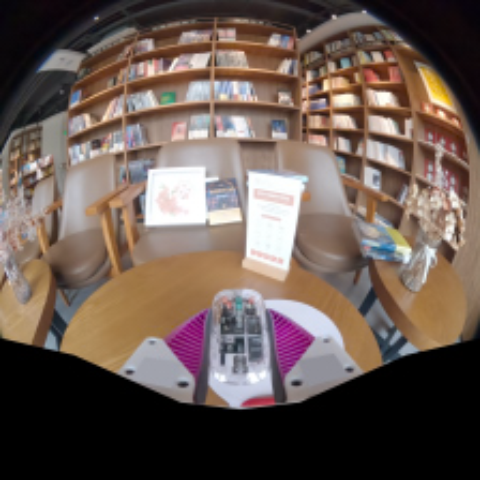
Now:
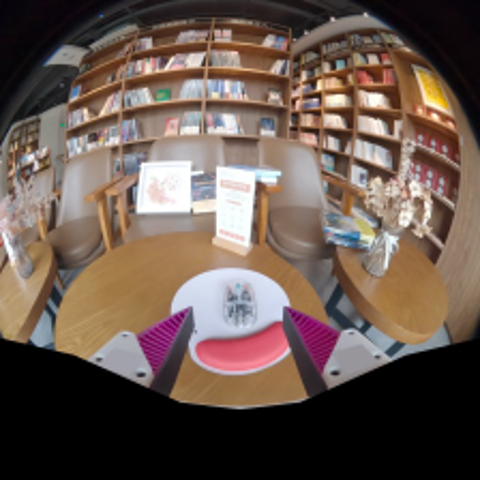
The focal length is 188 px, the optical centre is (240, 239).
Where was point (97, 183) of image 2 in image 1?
[100, 192]
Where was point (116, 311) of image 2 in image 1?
hidden
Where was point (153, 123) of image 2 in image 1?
[159, 127]
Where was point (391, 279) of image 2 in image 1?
[425, 292]
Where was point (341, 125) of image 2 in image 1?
[351, 125]
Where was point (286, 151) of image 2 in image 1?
[304, 154]
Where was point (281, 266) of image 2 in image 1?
[326, 291]
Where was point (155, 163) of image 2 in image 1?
[164, 170]
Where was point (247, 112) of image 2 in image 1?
[257, 114]
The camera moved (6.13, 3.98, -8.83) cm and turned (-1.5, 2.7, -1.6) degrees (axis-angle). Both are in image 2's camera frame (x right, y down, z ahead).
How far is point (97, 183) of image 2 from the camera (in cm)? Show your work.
In image 1: (100, 192)
Lens distortion: too large to triangulate
Depth ≈ 85.4 cm
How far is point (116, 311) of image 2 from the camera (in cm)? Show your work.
In image 1: hidden, so can't triangulate
Depth ≈ 29.7 cm
